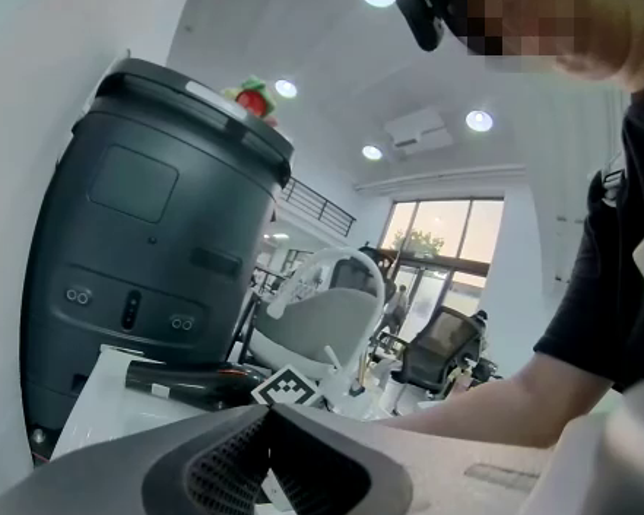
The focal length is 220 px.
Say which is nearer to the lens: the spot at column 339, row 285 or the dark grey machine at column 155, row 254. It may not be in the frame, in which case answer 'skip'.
dark grey machine at column 155, row 254
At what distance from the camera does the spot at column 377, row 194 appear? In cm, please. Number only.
699.9
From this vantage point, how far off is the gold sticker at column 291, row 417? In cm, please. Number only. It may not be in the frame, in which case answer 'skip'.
skip
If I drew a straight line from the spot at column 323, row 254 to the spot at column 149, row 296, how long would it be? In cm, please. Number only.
37.7
